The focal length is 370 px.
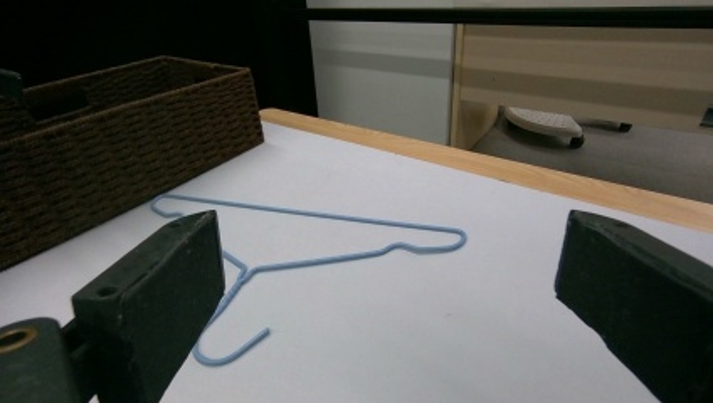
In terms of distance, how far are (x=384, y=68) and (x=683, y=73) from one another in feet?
3.254

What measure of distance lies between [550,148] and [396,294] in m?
1.718

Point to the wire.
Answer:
[337, 215]

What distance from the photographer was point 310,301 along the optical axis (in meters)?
0.315

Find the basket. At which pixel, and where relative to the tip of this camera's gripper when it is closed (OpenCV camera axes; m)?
(126, 133), offset (-0.280, -0.087, 0.319)

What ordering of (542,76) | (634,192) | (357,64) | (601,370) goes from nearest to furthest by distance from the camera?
(601,370) < (634,192) < (542,76) < (357,64)

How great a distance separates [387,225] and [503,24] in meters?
0.883

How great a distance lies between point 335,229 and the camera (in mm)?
397

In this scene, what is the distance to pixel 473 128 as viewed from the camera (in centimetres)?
174.0

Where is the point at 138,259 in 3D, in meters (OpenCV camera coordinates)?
(-0.040, 0.011, 0.068)

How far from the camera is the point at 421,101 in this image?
1.565 meters

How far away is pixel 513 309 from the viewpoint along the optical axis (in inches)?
11.44

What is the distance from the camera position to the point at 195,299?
0.254 ft

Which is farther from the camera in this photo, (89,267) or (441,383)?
(89,267)

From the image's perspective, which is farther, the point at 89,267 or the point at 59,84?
the point at 59,84

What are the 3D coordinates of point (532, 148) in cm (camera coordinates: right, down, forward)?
(85.0, -25.3, 175.6)

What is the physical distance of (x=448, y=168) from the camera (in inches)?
19.09

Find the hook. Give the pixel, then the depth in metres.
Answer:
[236, 355], 0.274 metres

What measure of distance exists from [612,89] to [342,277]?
4.206 feet

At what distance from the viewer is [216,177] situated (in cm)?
51.6
